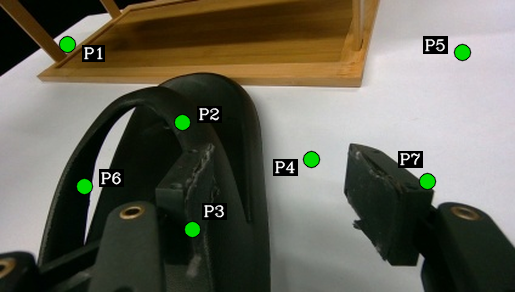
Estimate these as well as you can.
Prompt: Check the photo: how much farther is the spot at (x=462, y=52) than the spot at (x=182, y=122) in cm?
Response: 6.7 cm

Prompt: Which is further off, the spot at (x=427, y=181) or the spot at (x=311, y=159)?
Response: the spot at (x=311, y=159)

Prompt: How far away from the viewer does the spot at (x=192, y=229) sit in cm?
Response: 7.3 cm

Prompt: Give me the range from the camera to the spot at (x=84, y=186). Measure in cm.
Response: 15.5 cm

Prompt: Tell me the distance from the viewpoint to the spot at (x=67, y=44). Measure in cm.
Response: 49.6 cm

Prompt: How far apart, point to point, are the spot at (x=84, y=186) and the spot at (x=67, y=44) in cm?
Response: 47.9 cm

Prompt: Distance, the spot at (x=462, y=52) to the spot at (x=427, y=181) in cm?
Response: 12.0 cm

